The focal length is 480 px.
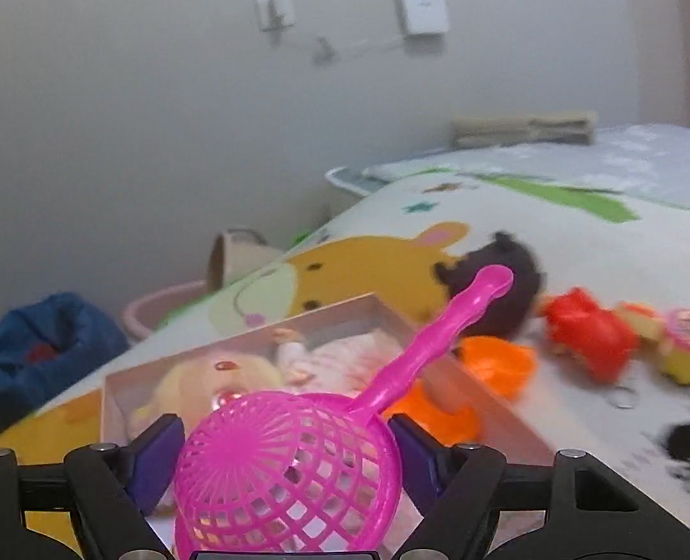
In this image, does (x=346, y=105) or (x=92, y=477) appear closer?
(x=92, y=477)

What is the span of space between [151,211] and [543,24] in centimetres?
129.1

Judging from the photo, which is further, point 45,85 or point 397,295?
point 45,85

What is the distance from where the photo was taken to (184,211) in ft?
3.607

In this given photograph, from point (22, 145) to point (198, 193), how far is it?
0.450 meters

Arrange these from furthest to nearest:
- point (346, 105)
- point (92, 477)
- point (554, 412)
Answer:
point (346, 105) → point (554, 412) → point (92, 477)

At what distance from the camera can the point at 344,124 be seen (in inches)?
46.18

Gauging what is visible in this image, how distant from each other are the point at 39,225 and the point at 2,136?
24.0 centimetres

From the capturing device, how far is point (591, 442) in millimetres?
263

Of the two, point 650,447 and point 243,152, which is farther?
point 243,152

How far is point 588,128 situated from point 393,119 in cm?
51.8

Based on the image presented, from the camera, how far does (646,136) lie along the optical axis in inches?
47.79

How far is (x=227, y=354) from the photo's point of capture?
0.273 meters

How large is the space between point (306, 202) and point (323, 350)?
953mm

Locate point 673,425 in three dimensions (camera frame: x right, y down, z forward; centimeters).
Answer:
(22.8, 9.3, 25.9)

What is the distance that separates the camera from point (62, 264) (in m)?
1.022

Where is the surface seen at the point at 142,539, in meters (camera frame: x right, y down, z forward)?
(-0.030, 0.039, 0.060)

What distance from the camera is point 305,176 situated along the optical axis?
1.182 meters

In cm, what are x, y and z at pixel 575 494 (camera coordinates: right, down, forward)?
(4.6, 4.0, 7.9)

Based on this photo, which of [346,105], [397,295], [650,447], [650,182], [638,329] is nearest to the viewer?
[650,447]

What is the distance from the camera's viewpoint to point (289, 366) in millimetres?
278

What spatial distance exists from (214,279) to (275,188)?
290mm

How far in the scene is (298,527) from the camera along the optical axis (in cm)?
10.8
